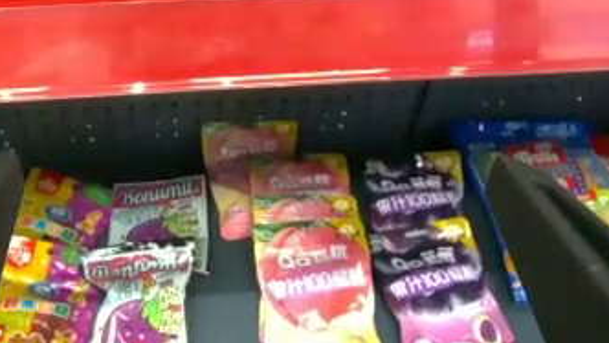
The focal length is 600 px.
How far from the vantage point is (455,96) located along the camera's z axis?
28.96 inches

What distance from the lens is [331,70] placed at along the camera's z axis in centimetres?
24.6

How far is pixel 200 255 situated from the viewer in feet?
2.03

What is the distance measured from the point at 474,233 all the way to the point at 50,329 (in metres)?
0.45

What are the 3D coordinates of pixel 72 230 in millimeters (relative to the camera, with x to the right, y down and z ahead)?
(-251, 64, 623)

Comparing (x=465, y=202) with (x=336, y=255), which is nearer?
(x=336, y=255)

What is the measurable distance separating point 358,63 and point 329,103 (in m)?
0.46

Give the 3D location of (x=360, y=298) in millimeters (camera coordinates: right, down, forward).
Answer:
(52, 125, 601)

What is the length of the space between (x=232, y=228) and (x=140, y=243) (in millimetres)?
108

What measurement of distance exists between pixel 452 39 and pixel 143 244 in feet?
1.38

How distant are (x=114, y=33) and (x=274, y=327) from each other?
41.0 cm

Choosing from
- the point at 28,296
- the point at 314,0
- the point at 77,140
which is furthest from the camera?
the point at 77,140

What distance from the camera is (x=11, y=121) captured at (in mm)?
637

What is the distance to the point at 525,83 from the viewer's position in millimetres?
744

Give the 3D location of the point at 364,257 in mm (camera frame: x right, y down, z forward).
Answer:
(57, 87, 615)

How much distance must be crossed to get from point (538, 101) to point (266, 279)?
40.4 centimetres

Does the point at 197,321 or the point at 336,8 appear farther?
the point at 197,321

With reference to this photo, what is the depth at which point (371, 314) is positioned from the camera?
23.55 inches

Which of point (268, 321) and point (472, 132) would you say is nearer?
point (268, 321)

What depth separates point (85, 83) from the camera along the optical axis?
0.23 metres

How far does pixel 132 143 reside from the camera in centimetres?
68.8

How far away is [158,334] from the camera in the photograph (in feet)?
1.79

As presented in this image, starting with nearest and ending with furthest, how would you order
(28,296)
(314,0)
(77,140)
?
(314,0)
(28,296)
(77,140)
